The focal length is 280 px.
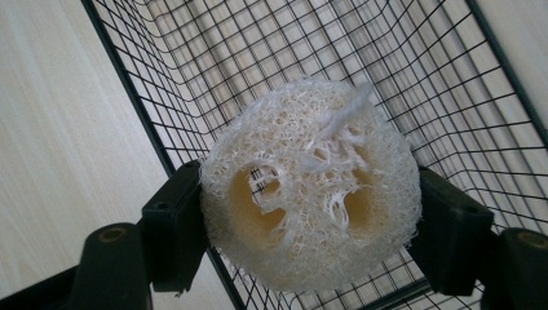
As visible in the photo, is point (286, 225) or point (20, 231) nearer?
point (286, 225)

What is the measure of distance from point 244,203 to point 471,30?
203 mm

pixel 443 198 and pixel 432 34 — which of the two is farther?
pixel 432 34

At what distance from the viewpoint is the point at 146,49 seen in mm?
206

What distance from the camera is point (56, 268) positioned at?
0.692ft

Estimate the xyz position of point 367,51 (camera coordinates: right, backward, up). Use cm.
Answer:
(6.5, -19.3, 7.2)

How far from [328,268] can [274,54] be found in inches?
6.41

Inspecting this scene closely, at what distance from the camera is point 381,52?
0.631 feet

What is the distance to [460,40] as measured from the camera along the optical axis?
18.7 cm

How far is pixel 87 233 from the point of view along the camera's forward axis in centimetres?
20.9

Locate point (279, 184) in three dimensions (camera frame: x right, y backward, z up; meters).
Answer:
(0.002, -0.070, -0.007)

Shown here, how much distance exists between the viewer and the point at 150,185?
8.09 inches

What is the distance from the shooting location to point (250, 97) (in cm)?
19.9

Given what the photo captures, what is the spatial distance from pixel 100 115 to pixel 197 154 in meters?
0.080

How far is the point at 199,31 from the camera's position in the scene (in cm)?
20.1

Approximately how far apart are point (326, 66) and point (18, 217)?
0.256 m

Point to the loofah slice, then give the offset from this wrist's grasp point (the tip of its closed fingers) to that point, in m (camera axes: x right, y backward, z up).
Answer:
(309, 187), offset (0.000, 0.046, -0.001)

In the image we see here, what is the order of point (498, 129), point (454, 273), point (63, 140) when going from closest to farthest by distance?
1. point (454, 273)
2. point (498, 129)
3. point (63, 140)
